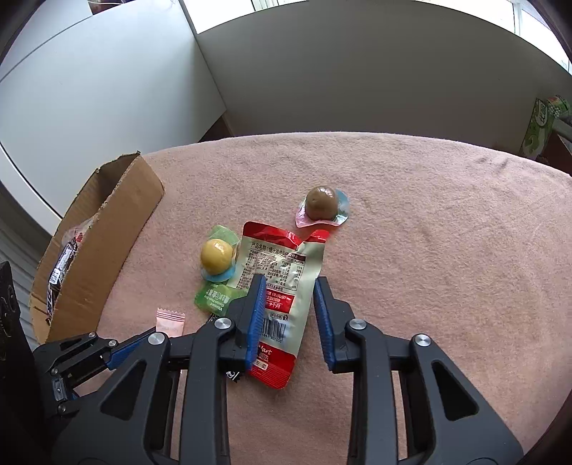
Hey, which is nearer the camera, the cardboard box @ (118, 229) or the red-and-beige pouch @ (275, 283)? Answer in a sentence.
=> Of the cardboard box @ (118, 229) and the red-and-beige pouch @ (275, 283), the camera is closer to the red-and-beige pouch.
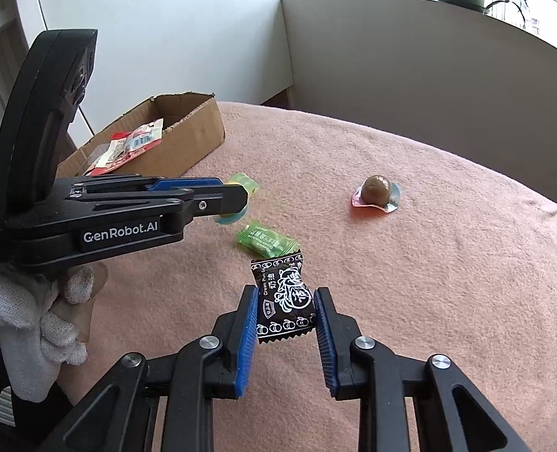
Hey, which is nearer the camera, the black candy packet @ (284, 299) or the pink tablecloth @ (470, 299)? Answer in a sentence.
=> Of the black candy packet @ (284, 299) and the pink tablecloth @ (470, 299), the camera is closer to the black candy packet.
